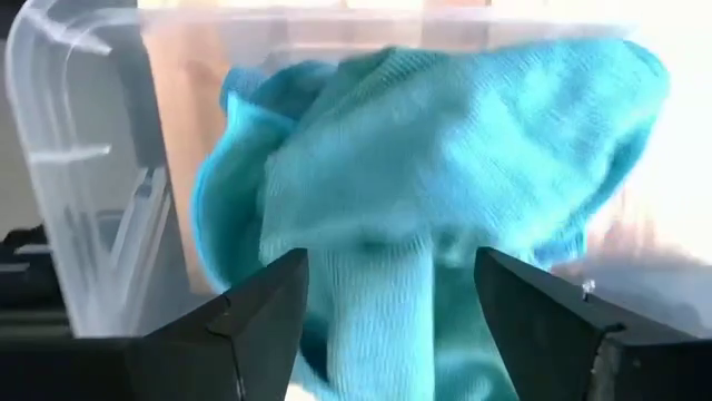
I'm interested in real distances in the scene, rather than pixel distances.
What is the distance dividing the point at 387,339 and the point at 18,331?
320 millimetres

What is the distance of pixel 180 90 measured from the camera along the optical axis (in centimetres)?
24.6

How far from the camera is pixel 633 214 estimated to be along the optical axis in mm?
271

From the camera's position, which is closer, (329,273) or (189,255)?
(329,273)

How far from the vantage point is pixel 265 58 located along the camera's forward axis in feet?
0.79

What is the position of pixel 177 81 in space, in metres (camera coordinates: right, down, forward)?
(-0.127, -0.081, 0.244)

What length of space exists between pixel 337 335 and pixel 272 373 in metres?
0.05

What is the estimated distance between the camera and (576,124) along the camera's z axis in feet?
0.51

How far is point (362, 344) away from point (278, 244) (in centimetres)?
4.7

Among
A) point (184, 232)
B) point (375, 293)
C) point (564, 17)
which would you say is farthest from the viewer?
point (184, 232)

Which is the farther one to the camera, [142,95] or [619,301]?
[619,301]

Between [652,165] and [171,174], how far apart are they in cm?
35.1

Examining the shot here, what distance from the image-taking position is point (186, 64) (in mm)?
241

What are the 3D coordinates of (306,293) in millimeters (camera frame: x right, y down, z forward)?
(-16, 26, 99)

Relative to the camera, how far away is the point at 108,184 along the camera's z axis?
263 mm

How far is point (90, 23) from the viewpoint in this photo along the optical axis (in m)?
0.23

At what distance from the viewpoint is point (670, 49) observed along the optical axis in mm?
239

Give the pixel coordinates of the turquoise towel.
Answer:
(446, 167)
